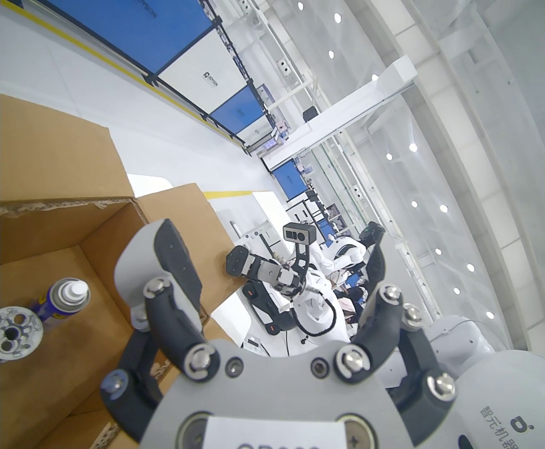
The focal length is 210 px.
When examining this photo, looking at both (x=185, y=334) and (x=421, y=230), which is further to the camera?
(x=421, y=230)

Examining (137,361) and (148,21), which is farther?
(148,21)

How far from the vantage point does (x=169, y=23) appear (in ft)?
6.074

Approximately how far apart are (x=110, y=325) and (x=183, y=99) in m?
3.508

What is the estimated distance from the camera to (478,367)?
30.6cm

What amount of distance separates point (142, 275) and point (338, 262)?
187.1cm

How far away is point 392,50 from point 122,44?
465.8 centimetres

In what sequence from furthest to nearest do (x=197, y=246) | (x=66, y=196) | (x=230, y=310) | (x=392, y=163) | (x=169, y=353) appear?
(x=392, y=163), (x=230, y=310), (x=197, y=246), (x=66, y=196), (x=169, y=353)

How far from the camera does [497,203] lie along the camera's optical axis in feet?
12.913

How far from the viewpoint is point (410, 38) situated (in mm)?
3467

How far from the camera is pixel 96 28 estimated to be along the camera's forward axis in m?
1.557

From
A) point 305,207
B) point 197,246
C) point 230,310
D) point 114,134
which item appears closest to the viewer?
point 197,246

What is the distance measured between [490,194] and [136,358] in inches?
233.40

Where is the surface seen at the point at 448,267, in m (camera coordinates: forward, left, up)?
(5.791, -5.042, -1.281)

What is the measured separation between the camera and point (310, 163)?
22.326 ft

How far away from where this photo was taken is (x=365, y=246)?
1.981 meters

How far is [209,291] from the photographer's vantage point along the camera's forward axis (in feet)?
1.146

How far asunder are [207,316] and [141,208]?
208mm

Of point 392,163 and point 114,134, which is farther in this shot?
point 392,163

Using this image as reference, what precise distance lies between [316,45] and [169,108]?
515.9 centimetres

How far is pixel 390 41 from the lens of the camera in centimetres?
374.9

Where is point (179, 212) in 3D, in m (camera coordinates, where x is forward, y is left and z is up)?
(0.359, 0.175, 0.021)

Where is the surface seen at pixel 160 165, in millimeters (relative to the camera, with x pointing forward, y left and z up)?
(1825, 1073, 545)
